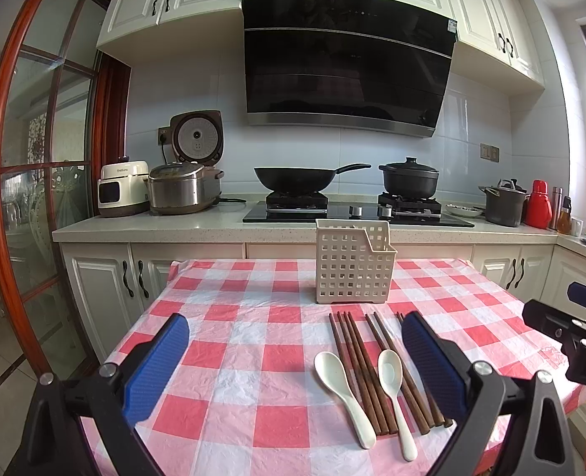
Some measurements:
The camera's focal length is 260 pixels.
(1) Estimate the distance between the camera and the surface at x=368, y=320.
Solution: 40.7 centimetres
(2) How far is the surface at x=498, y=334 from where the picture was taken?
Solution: 32.5 centimetres
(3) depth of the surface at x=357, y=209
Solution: 77.9 centimetres
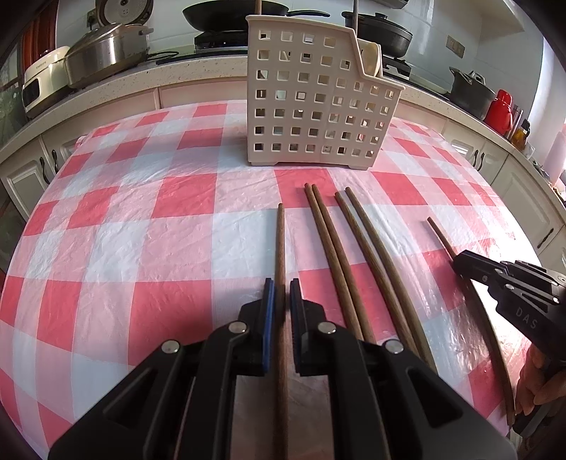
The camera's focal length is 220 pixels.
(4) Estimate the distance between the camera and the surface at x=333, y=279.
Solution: 14.1 centimetres
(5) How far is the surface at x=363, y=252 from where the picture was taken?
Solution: 15.6 centimetres
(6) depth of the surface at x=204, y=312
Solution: 11.8 centimetres
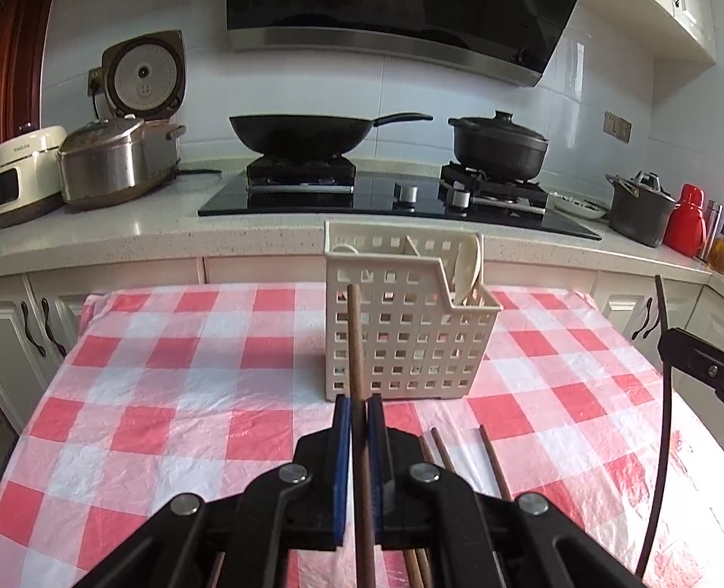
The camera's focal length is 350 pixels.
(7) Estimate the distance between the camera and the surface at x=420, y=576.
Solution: 16.8 centimetres
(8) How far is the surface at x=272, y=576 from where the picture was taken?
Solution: 4.2 centimetres
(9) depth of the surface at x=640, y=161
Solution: 110.3 centimetres
